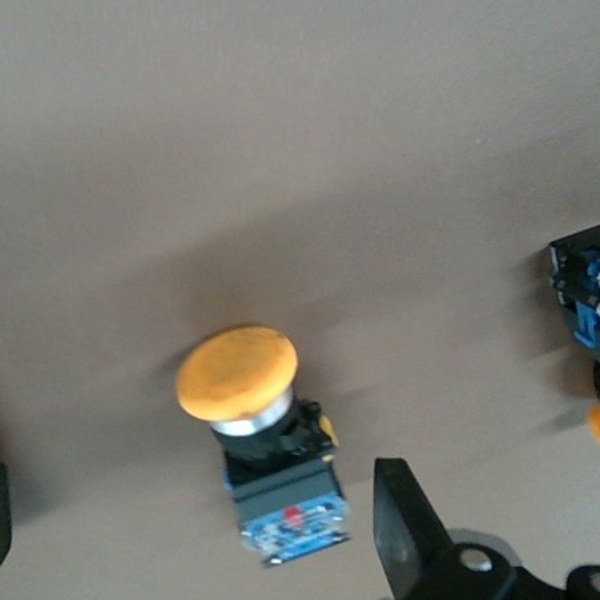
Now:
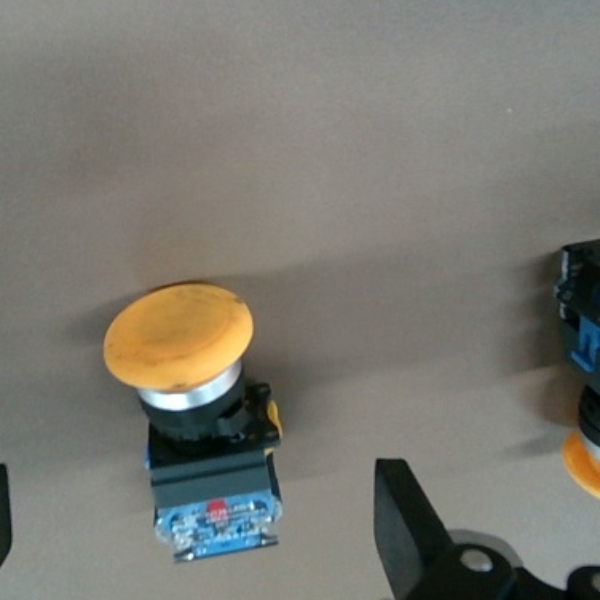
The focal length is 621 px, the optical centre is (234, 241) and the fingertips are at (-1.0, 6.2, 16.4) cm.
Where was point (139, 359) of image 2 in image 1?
[208, 397]
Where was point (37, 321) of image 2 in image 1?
[118, 378]
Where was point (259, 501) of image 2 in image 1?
[327, 503]
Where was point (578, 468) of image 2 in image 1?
out of view
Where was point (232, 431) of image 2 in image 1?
[294, 445]
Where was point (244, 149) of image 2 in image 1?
[264, 211]
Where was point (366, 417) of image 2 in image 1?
[410, 416]
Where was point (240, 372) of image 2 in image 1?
[292, 396]
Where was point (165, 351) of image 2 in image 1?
[227, 388]
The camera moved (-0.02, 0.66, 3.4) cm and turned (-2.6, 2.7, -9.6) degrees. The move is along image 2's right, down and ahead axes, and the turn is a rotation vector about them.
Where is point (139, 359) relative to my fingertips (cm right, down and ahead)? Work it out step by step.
In image 1: (208, 397)
Lens distortion: small
Corrected for the turn = (208, 397) rotated by (2.6, -2.7, 9.6) degrees = (156, 359)
Shift in x = 156 - 139 = 17 px
Pixels from centre = 156 - 234 = -78 px
Depth = (focal length * move right - pixels from centre * move ahead) / shift = (621 * (-0.02) - (-78) * 3.4) / 17 = (-12.42 - (-265.2)) / 17 = 252.78 / 17 = 14.9 cm
Right of the camera = (x - centre x) * depth / focal length = (139 - 234) * 14.9 / 621 = -2.3 cm
Down from the camera = (y - centre y) * depth / focal length = (359 - 241) * 14.9 / 621 = 2.8 cm
Offset = (right, down, depth) - fingertips = (-2.3, 2.8, 14.9) - (-1.0, 6.2, 16.4) = (-1.3, -3.4, -1.5) cm
Would the fingertips close on that exact spot? no
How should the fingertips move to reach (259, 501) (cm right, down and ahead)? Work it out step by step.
In image 1: (327, 503)
Lens distortion: small
Corrected for the turn = (327, 503) rotated by (2.6, -2.7, 9.6) degrees = (254, 479)
Shift in y = 479 - 501 = -22 px
Pixels from centre = 479 - 241 = 238 px
Depth = (focal length * move down - pixels from centre * move ahead) / shift = (621 * 0.66 - 238 * 3.4) / (-22) = (409.86 - 809.2) / (-22) = -399.34 / (-22) = 18.2 cm
Right of the camera = (x - centre x) * depth / focal length = (259 - 234) * 18.2 / 621 = 0.7 cm
Down from the camera = (y - centre y) * depth / focal length = (501 - 241) * 18.2 / 621 = 7.6 cm
Offset = (right, down, depth) - fingertips = (0.7, 7.6, 18.2) - (-1.0, 6.2, 16.4) = (1.7, 1.4, 1.8) cm
Would the fingertips close on that exact spot? no
